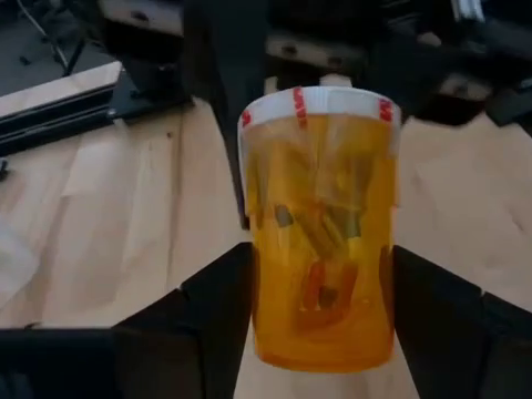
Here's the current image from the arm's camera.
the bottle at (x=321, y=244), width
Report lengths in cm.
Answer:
Around 3.9 cm.
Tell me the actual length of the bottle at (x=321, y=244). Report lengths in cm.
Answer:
Around 7.2 cm.
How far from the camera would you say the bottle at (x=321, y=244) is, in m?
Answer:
Around 0.090 m.
